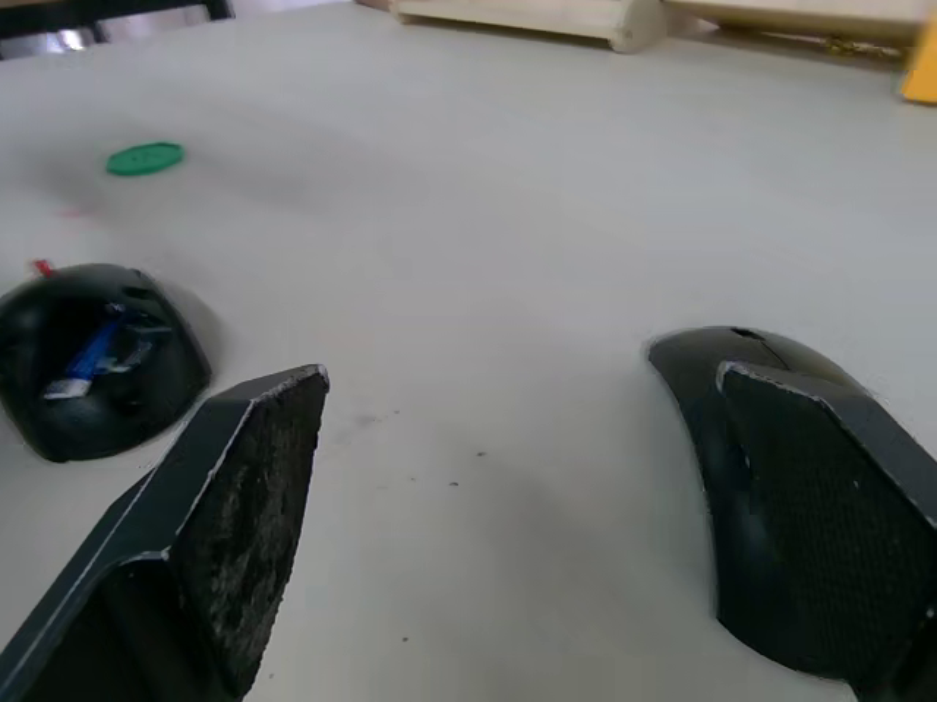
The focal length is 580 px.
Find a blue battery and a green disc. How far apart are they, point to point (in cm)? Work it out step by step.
Blue battery: at (91, 353), depth ≈ 18.0 cm
Green disc: at (145, 157), depth ≈ 37.2 cm
Difference in the image plane ≈ 15.6 cm
Depth difference = 37.2 − 18.0 = 19.2 cm
Total distance = √(difference in the image plane² + depth difference²) = √(15.6² + 19.2²) = 24.7 cm
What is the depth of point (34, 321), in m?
0.18
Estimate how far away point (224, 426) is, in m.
0.07
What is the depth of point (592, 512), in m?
0.15
